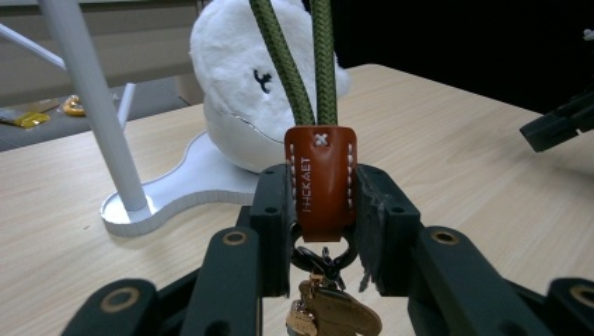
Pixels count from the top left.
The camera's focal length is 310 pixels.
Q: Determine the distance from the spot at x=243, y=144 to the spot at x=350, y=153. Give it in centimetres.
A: Estimated: 18.1 cm.
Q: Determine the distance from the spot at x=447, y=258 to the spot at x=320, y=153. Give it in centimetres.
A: Estimated: 4.9 cm.
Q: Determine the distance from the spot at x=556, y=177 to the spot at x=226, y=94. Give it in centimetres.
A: Estimated: 39.4 cm.
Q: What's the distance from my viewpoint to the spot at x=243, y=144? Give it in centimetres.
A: Looks like 27.1 cm.
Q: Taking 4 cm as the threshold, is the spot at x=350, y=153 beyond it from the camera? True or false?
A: true
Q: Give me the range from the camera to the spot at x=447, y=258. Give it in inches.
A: Somewhere near 2.5 in.
